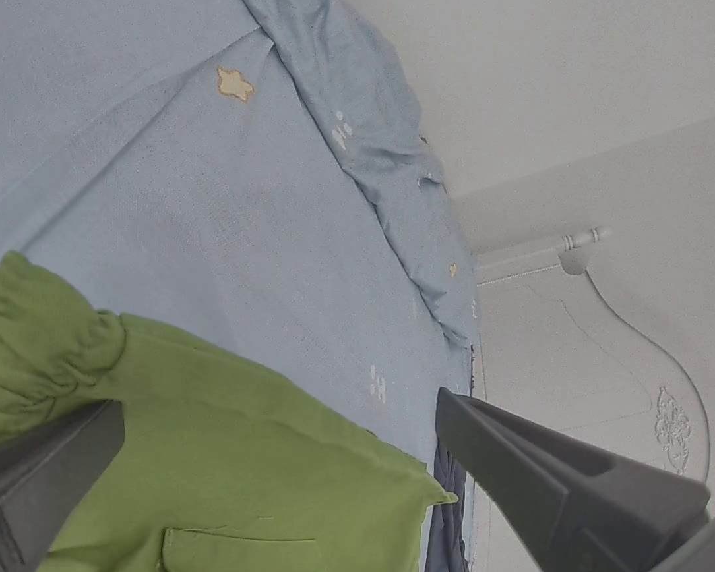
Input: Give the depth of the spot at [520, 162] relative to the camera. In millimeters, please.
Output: 1554mm
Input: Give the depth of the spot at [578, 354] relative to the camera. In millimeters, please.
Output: 974mm
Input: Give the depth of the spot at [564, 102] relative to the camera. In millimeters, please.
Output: 1298mm
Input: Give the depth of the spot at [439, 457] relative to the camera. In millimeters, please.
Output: 540mm
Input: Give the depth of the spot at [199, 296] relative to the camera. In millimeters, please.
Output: 156mm
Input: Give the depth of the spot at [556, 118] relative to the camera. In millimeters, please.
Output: 1362mm
